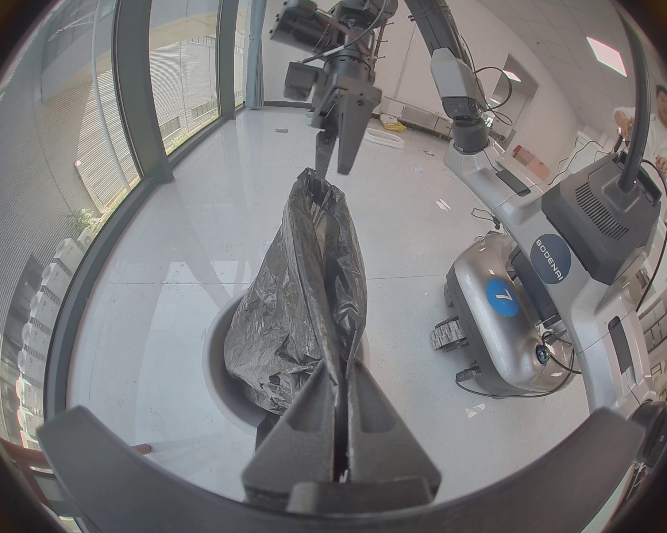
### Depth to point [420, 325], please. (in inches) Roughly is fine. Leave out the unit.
22

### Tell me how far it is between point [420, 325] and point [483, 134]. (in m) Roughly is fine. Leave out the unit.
0.56

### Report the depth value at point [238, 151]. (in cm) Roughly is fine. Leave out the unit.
116

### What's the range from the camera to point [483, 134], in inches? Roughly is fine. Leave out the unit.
12

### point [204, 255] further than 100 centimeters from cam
no

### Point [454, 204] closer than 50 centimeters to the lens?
no

